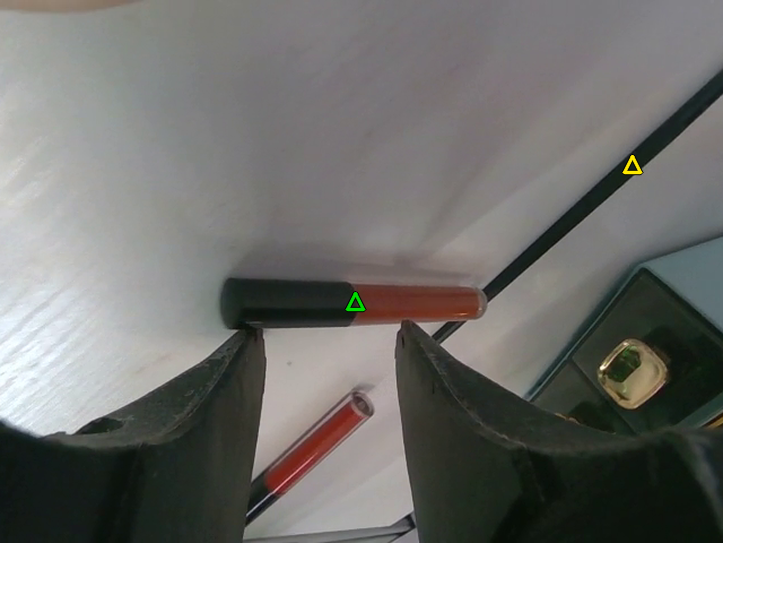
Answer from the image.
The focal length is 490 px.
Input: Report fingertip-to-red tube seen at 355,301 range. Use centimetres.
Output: 1.1 cm
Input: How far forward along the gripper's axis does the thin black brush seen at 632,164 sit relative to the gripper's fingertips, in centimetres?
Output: 5.7 cm
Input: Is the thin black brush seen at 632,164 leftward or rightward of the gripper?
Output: Right
